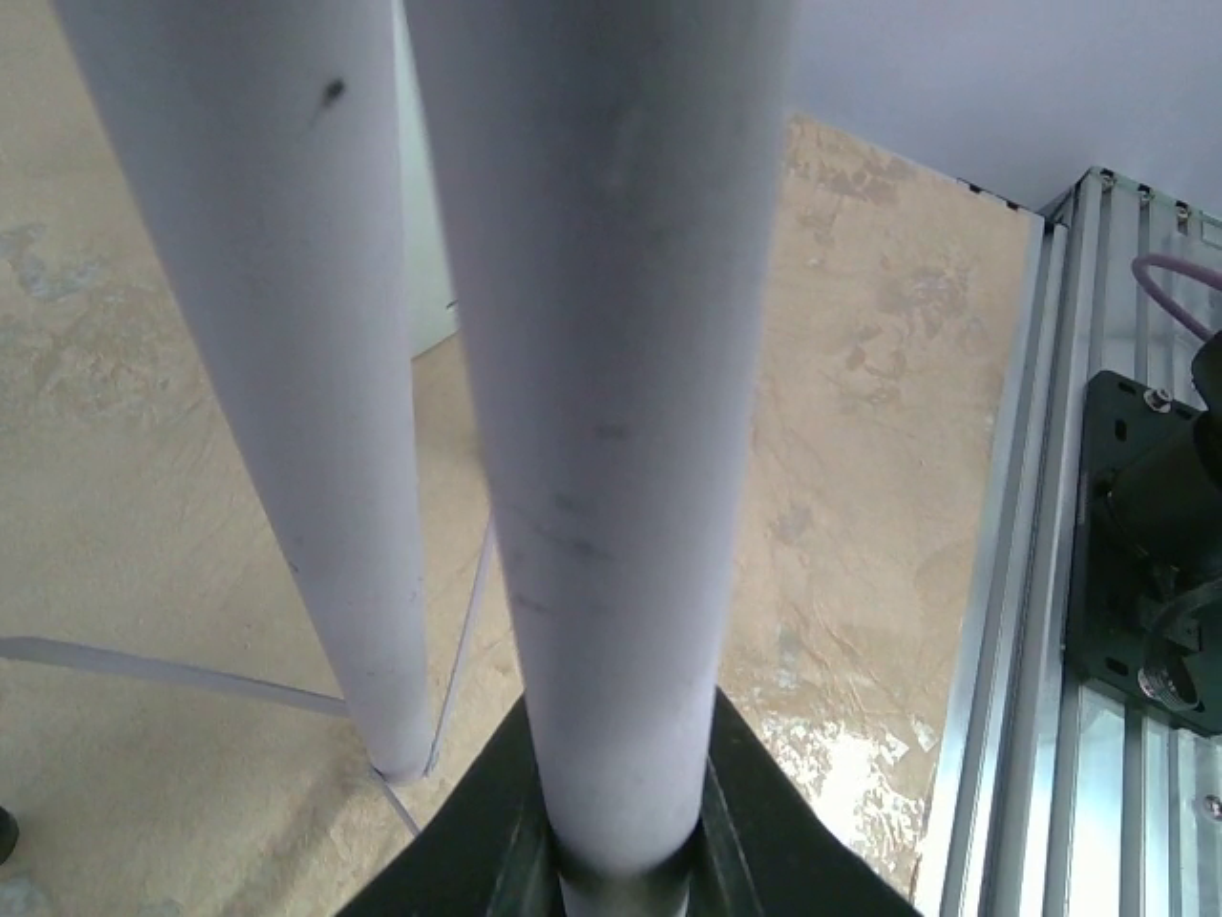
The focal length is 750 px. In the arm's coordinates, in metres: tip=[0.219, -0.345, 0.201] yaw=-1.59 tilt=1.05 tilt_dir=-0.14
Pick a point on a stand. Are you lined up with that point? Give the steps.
Stand: pixel (611, 421)
Going straight down, the gripper lands at: (520, 872)
Gap right in the image ≈ -0.013 m, after correcting for the viewing angle (in raw pixels, the point is right of the landing spot)
Gap up in the image ≈ -0.001 m
Image right, in the arm's axes = (cos(yaw), sin(yaw)) = (cos(-1.59), sin(-1.59)) = (-0.019, -1.000)
Image up, in the arm's axes = (-sin(yaw), cos(yaw)) = (1.000, -0.019)
Move = gap right · image right + gap up · image up = -0.013 · (-0.019, -1.000) + (-0.001) · (1.000, -0.019) = (-0.001, 0.013) m
New position = tip + move = (0.219, -0.345) + (-0.001, 0.013) = (0.218, -0.332) m
Length of the move = √((-0.001)² + 0.013²) = 0.013 m
Lined up (within 0.02 m)? 0.013 < 0.02, so yes
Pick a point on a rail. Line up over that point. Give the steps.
Rail: pixel (1012, 574)
Going straight down, the gripper lands at: (520, 872)
Gap right in the image ≈ 0.227 m
Gap up in the image ≈ 0.127 m
Image right, in the arm's axes = (cos(yaw), sin(yaw)) = (cos(-1.59), sin(-1.59)) = (-0.019, -1.000)
Image up, in the arm's axes = (-sin(yaw), cos(yaw)) = (1.000, -0.019)
Move = gap right · image right + gap up · image up = 0.227 · (-0.019, -1.000) + 0.127 · (1.000, -0.019) = (0.123, -0.229) m
New position = tip + move = (0.219, -0.345) + (0.123, -0.229) = (0.342, -0.574) m
Length of the move = √(0.123² + (-0.229)²) = 0.260 m
Lined up to begin with (within 0.02 m)? 0.260 ≥ 0.02, so no
